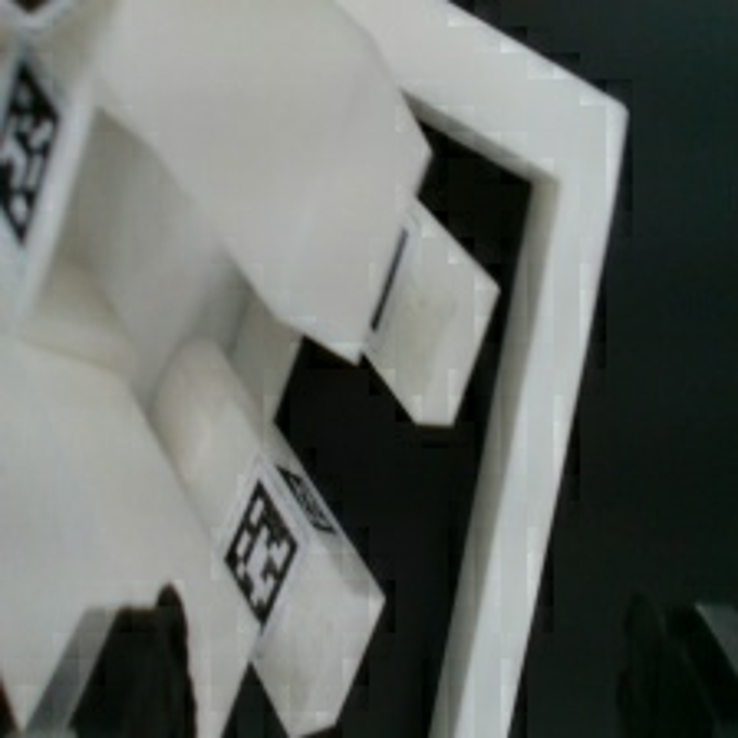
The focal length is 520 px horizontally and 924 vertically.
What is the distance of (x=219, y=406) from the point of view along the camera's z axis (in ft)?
0.58

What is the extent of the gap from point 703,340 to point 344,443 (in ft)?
0.52

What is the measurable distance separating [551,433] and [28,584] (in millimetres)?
165

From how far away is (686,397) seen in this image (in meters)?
0.23

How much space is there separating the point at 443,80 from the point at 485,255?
4.9 centimetres

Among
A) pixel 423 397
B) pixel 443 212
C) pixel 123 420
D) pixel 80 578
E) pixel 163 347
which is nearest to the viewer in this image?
pixel 80 578

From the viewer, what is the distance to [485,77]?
0.19 m

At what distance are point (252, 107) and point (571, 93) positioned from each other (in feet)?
0.44

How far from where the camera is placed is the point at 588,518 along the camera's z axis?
0.23 metres

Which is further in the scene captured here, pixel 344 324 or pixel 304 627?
pixel 304 627

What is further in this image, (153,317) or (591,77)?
(591,77)

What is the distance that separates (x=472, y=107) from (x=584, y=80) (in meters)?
0.06

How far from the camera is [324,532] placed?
17.2cm

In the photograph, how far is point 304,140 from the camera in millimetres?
93

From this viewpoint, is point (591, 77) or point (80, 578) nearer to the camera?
point (80, 578)

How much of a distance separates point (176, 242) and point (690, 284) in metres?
0.21

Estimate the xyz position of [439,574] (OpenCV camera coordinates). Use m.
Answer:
(0.029, 0.053, 0.233)

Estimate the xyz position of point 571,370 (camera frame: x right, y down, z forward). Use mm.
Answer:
(74, 2, 195)

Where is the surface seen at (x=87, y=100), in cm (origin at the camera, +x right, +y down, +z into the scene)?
(-6.3, -3.2, 11.4)

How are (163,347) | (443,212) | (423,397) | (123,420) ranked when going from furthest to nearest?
1. (443,212)
2. (163,347)
3. (423,397)
4. (123,420)

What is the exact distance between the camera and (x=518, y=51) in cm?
18.6

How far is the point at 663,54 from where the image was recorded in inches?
8.48

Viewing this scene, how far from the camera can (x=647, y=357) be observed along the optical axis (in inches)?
8.88
